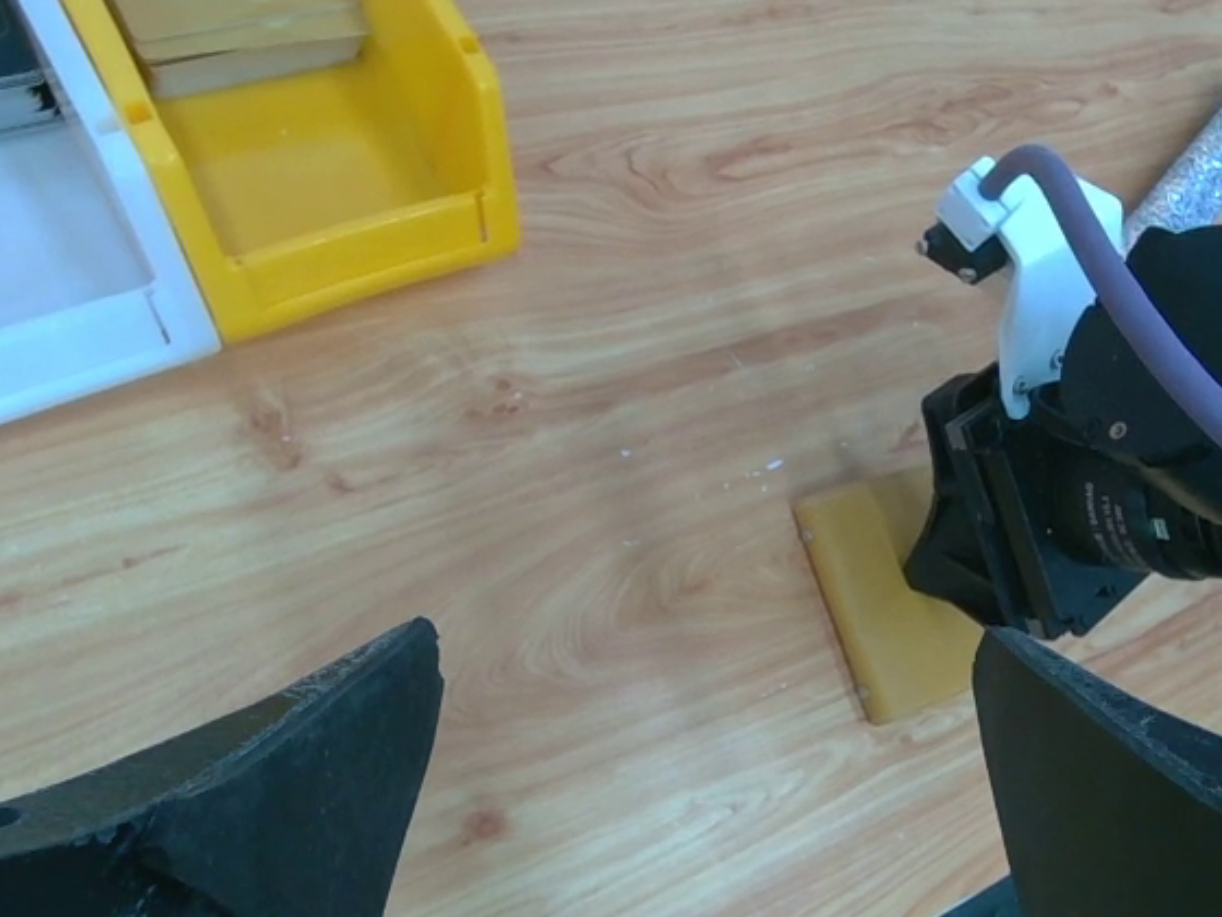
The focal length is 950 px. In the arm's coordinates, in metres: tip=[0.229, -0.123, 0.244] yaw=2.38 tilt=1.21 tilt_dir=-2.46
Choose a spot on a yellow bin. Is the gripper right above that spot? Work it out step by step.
Yellow bin: at (334, 169)
Where the gripper would land: (515, 745)
Offset right in the image ≈ -0.093 m
Offset up in the image ≈ 0.232 m
Image right, in the arm's axes = (cos(yaw), sin(yaw)) = (cos(2.38), sin(2.38)) = (-0.724, 0.690)
Image up, in the arm's axes = (-sin(yaw), cos(yaw)) = (-0.690, -0.724)
Move = offset right × image right + offset up × image up = -0.093 × (-0.724, 0.690) + 0.232 × (-0.690, -0.724) = (-0.093, -0.232) m
New position = tip + move = (0.229, -0.123) + (-0.093, -0.232) = (0.136, -0.355) m
Distance to move = √((-0.093)² + (-0.232)²) = 0.250 m
Lined up (within 0.02 m)? 0.250 ≥ 0.02, so no
